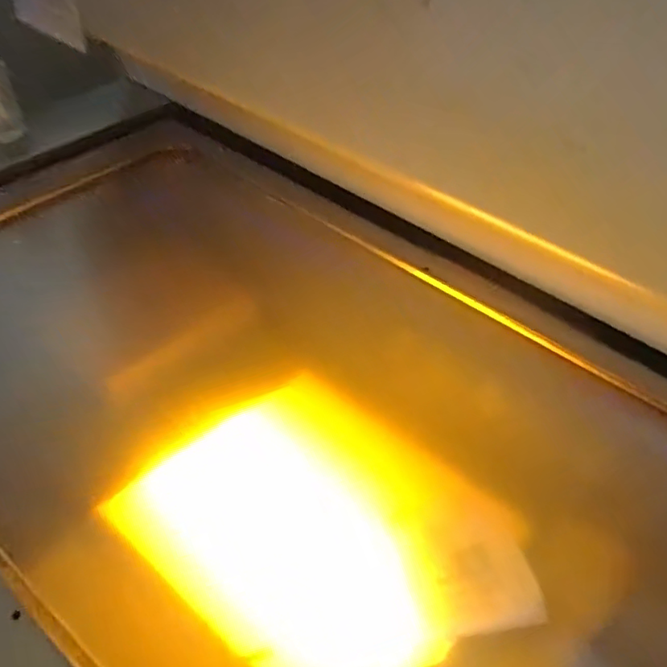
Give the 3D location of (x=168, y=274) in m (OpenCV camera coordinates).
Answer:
(-0.360, -0.128, 1.316)

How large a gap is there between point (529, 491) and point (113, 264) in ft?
3.11

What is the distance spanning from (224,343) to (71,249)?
370 millimetres

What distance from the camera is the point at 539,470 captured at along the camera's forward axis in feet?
3.49

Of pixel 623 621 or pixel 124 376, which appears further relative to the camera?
pixel 124 376

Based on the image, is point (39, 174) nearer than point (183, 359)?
Yes

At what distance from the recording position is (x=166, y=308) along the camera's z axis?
135.1cm

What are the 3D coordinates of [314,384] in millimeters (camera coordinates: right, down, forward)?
(-38, 105, 1232)

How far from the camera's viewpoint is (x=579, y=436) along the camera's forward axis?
3.385 ft

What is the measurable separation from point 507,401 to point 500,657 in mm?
422

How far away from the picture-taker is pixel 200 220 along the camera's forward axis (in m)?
1.19

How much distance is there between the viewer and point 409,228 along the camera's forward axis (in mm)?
1071

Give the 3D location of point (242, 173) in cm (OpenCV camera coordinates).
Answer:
(-17.6, -30.9, 117.3)

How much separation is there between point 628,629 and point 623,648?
3.0 centimetres

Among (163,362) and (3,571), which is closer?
(3,571)

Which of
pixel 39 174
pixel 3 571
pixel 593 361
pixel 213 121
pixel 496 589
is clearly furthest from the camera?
pixel 213 121

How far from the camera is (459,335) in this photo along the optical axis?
1.08 meters

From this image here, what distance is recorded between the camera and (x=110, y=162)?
116.3 centimetres

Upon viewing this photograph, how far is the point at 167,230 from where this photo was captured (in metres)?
1.23

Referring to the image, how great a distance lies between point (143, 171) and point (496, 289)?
694mm

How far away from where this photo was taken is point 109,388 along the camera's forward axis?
135.6 cm

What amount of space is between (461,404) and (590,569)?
340 mm

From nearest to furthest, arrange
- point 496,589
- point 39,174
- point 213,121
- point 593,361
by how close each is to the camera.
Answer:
point 496,589
point 593,361
point 39,174
point 213,121
